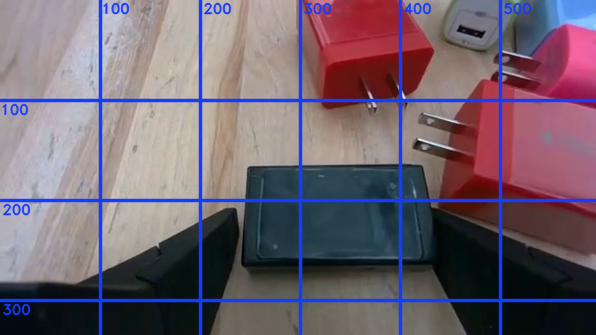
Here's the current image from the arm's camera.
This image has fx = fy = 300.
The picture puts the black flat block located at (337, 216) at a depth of 0.096 metres.
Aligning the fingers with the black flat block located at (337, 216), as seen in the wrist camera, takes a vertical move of 0.008 metres up.
